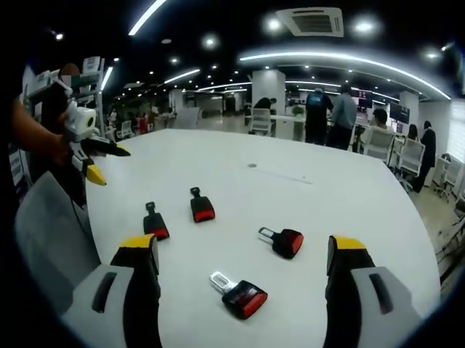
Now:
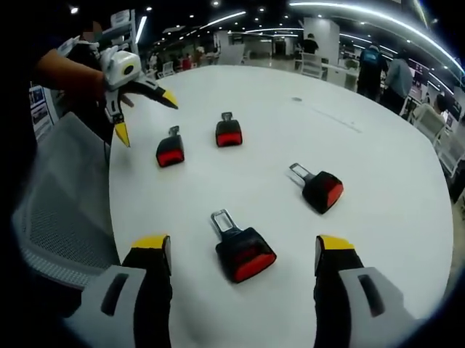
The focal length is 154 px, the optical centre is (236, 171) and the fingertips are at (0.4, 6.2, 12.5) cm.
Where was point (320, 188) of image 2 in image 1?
[285, 241]
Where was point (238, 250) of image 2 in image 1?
[239, 296]
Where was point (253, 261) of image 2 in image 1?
[252, 300]
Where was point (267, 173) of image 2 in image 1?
[241, 239]
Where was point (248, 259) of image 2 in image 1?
[248, 300]
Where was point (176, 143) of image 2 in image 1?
[158, 222]
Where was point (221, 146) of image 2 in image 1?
[198, 221]
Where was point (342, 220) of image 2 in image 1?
[308, 259]
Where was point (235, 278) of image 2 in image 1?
[243, 316]
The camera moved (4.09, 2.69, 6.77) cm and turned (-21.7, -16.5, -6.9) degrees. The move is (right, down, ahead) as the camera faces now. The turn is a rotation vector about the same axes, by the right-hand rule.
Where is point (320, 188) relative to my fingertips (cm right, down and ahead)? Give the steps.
Match in image 1: (285, 241)
Lens distortion: too large to triangulate
Depth by eye ≈ 19.4 cm
Right of the camera ≈ 11.8 cm
Down from the camera ≈ 2.3 cm
From the fingertips = (right, down, depth) - fingertips = (11.8, 2.3, 19.4) - (0.4, 6.2, 12.5) = (11.4, -3.9, 6.9) cm
Is that point where the fingertips would close? no
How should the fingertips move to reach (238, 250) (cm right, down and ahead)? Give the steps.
Match in image 1: (239, 296)
Lens distortion: too large to triangulate
Depth by eye ≈ 14.6 cm
Right of the camera ≈ 0.2 cm
Down from the camera ≈ 8.2 cm
From the fingertips = (right, down, depth) - fingertips = (0.2, 8.2, 14.6) - (0.4, 6.2, 12.5) = (-0.2, 2.0, 2.1) cm
Is that point where the fingertips would close? no
